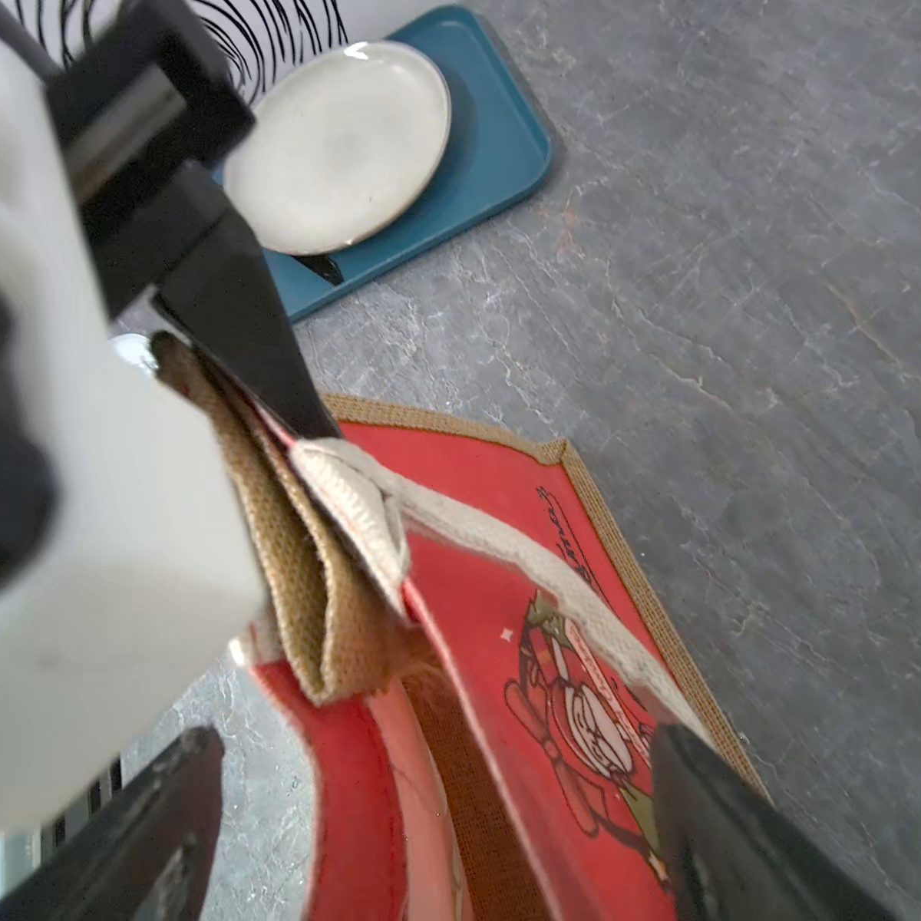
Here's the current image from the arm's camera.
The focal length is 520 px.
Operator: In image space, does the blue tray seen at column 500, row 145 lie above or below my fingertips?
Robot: The blue tray seen at column 500, row 145 appears above the fingertips in the image.
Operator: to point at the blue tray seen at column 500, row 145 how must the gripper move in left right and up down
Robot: Adjust 1.8 inches right and 4.4 inches up.
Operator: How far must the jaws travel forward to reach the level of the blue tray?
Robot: That'd be 15.9 inches.
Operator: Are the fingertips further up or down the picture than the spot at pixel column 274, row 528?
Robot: The fingertips are further down in the picture.
